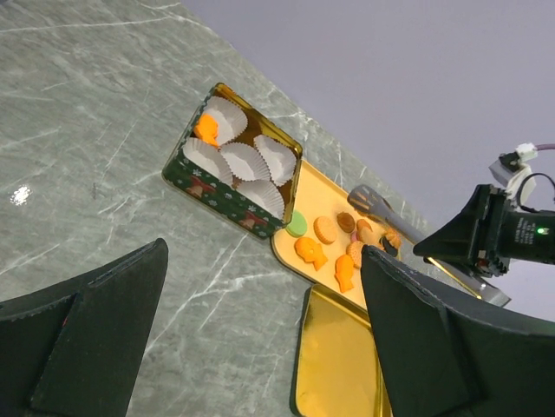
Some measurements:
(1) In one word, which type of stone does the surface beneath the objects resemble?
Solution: Marble
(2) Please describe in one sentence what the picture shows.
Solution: The picture shows a decorated tin containing white paper cups beside a tray of small orange, brown and green items, with a robotic arm at the right holding a metal utensil over the tray.
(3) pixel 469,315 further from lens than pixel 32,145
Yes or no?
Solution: no
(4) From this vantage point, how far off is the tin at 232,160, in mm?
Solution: 491 millimetres
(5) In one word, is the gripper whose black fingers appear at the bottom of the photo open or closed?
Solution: Open
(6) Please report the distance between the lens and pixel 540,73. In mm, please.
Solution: 587 millimetres
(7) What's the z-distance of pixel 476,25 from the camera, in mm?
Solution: 554 millimetres
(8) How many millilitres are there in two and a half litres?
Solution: There are 2,500 millilitres in two and a half litres.
